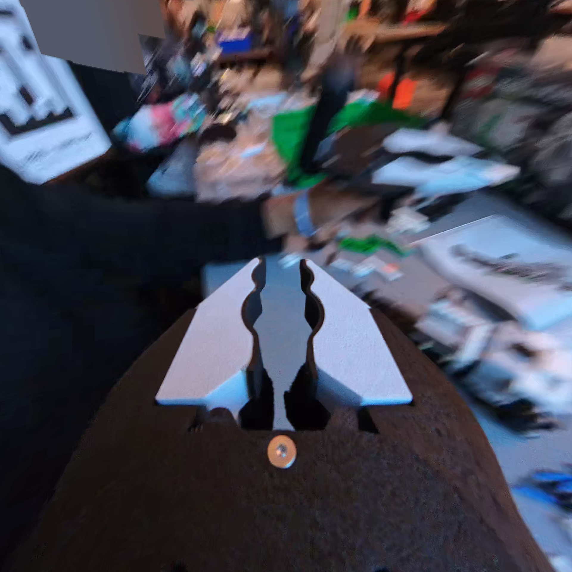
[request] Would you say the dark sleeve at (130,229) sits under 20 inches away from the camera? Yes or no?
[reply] Yes.
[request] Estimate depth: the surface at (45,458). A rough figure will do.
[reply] 9 inches.
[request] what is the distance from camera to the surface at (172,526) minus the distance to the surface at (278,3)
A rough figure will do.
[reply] -40 inches.
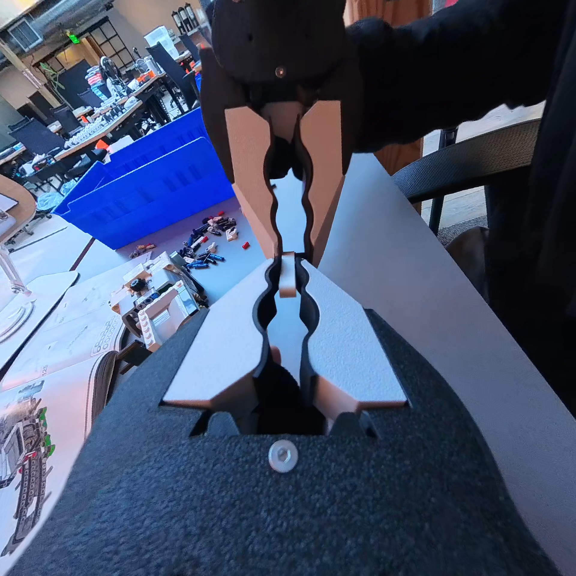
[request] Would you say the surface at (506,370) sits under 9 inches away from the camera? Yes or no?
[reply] Yes.
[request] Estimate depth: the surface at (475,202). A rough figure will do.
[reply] 45 inches.
